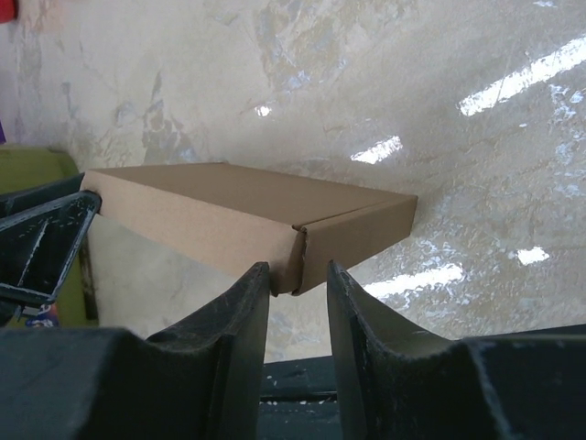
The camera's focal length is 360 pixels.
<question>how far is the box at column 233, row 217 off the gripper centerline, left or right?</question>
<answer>1.2in left, approximately.</answer>
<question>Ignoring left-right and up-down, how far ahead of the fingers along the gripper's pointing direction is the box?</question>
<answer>1.1in along the approach axis.</answer>
